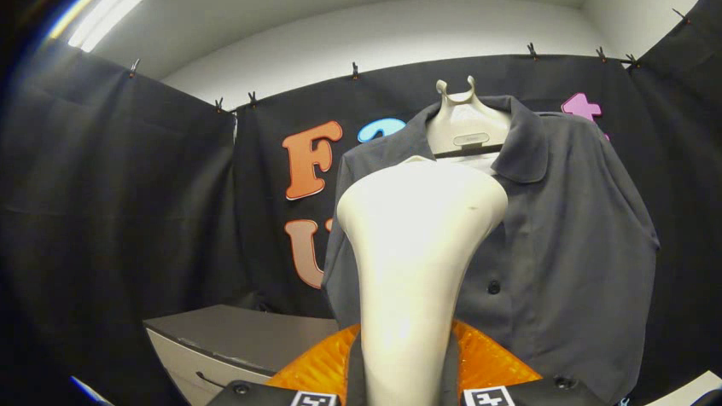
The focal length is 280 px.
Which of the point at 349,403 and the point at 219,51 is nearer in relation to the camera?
the point at 349,403

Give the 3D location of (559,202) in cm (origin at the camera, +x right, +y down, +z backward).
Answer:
(24.7, -0.1, -28.7)

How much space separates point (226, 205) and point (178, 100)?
2.128 ft

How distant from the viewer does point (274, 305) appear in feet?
3.922

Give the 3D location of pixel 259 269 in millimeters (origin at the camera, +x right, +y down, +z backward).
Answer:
(-492, 359, -1243)

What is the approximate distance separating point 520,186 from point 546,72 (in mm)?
1017

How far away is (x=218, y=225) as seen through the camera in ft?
3.921

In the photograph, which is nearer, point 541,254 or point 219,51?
point 541,254

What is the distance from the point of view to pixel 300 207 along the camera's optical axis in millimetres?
1195

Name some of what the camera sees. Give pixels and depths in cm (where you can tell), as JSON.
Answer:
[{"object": "cream garment steamer", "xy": [413, 263], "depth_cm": 11.7}, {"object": "dark grey button shirt", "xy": [567, 246], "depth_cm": 27.3}, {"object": "cream hanger", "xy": [466, 122]}]

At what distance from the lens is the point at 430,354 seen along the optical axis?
93mm

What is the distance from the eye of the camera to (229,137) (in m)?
1.375

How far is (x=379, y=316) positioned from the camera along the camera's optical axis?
0.357 ft

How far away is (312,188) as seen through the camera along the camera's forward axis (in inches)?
46.53

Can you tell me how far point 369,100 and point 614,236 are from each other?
3.671ft

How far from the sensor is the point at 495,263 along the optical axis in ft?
0.995

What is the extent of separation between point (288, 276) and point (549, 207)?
111.9cm

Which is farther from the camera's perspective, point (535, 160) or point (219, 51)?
point (219, 51)
